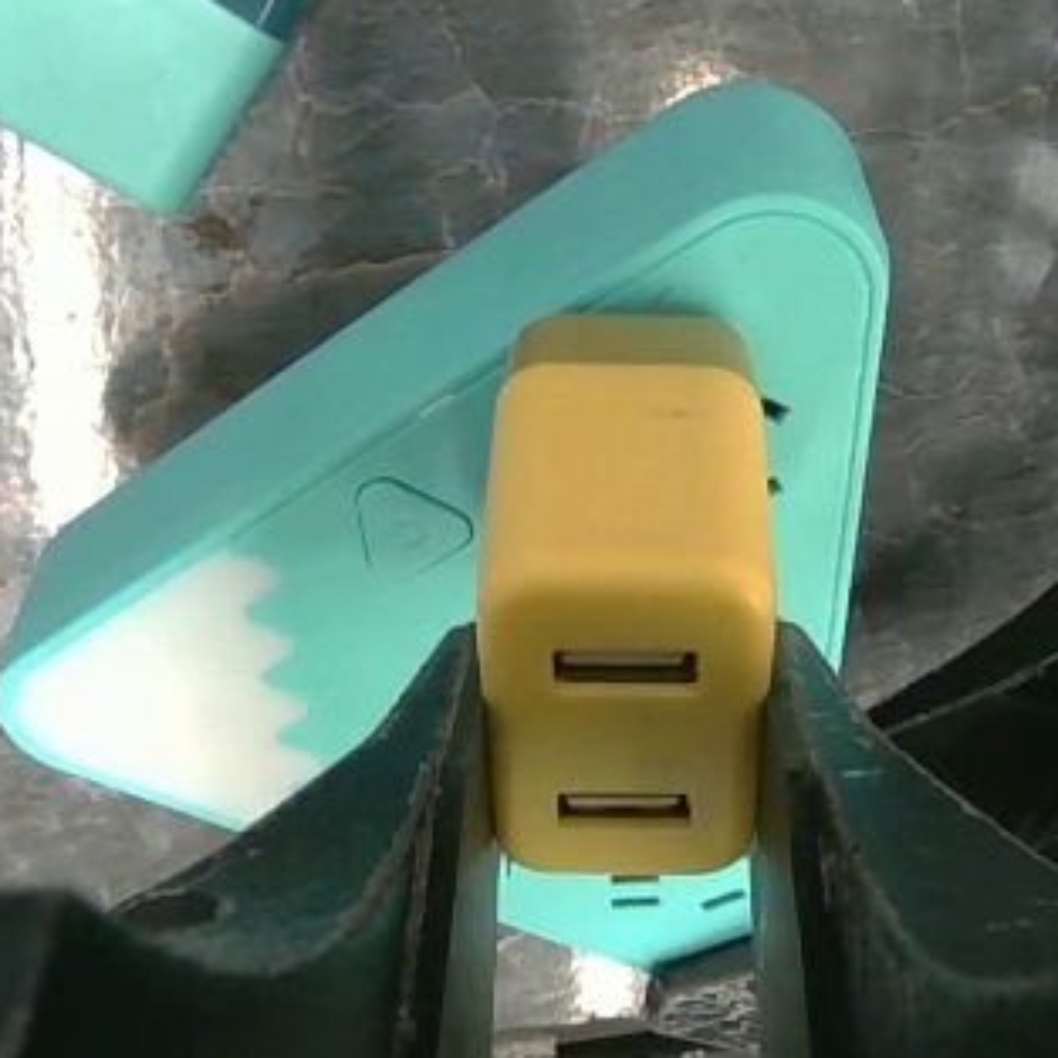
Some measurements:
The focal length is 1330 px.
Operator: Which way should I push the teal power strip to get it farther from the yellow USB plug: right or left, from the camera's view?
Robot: left
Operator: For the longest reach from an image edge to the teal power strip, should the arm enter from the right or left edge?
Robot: right
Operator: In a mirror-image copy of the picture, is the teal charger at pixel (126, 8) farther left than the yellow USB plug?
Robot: no
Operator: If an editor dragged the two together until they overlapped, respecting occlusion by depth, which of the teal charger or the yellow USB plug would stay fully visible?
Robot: the yellow USB plug
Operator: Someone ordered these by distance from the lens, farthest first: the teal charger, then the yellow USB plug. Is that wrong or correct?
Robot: correct
